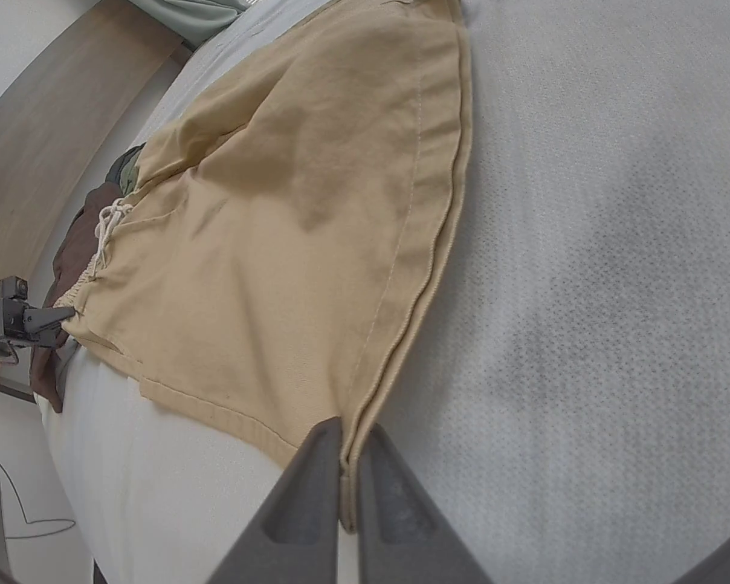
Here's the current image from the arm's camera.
farther from lens, pixel (449, 38) or pixel (295, 19):
pixel (295, 19)
farther from viewpoint pixel (131, 325) vs pixel (183, 463):
pixel (131, 325)
pixel (458, 504)–pixel (295, 19) distance (centimeters):
56.9
more distant: pixel (134, 115) or pixel (321, 199):
pixel (134, 115)
range to pixel (458, 504) (centimeters):
8.1
